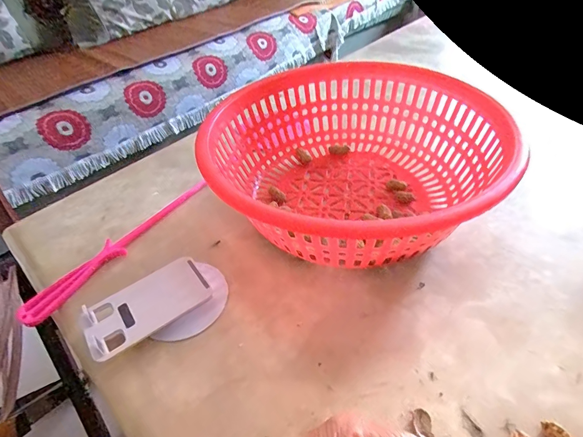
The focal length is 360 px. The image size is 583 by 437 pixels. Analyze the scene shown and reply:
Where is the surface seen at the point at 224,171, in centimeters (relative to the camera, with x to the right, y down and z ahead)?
(-8.1, -5.6, 42.8)

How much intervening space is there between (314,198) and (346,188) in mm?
47

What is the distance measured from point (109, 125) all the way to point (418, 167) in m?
0.917

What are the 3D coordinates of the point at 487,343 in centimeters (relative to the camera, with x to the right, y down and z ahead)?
(17.9, 11.5, 32.5)

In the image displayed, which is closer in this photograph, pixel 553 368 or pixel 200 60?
pixel 553 368

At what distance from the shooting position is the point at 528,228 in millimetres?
425

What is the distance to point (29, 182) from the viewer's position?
3.090 feet

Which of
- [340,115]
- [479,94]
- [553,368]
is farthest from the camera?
[340,115]

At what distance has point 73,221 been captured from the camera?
1.561 feet

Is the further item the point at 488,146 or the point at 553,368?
the point at 488,146

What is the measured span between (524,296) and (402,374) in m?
0.156

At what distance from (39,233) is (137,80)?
28.40 inches

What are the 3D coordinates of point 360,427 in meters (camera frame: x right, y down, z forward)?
(0.038, 0.114, 0.194)

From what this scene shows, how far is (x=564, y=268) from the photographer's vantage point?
0.378 meters

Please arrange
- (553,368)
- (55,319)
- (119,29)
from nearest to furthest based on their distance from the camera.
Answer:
(553,368), (55,319), (119,29)

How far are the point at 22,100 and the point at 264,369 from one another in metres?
0.892

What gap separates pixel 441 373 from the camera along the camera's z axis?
12.15 inches

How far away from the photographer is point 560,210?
442mm

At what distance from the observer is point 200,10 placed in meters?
1.564

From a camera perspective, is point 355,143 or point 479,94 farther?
point 355,143

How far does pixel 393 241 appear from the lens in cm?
31.8

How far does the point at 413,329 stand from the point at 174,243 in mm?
285

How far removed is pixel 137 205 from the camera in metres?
0.490
